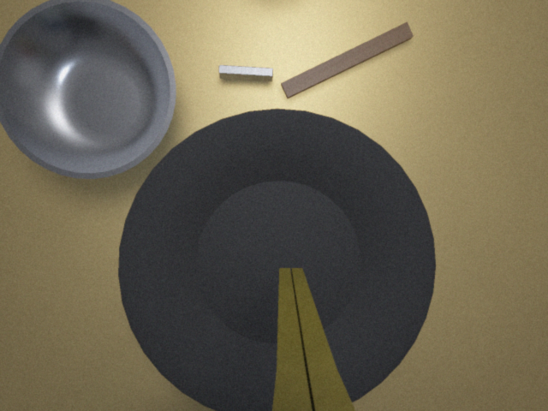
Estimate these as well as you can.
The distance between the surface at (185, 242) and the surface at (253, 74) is 0.106m.
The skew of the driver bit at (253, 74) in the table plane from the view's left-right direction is 3°.
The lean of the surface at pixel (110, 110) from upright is 90°.
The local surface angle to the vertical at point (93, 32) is 43°.
